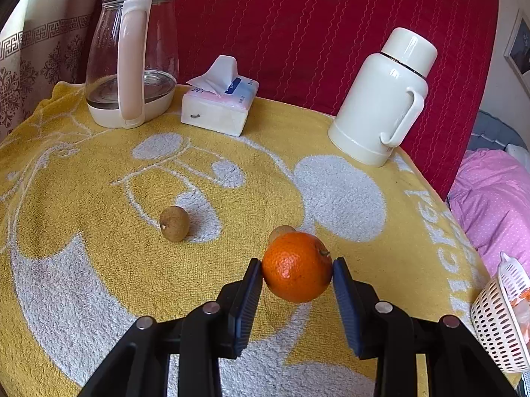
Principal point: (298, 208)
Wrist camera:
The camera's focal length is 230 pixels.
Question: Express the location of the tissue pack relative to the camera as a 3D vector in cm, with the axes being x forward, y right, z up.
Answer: [27.2, -9.5, 11.8]

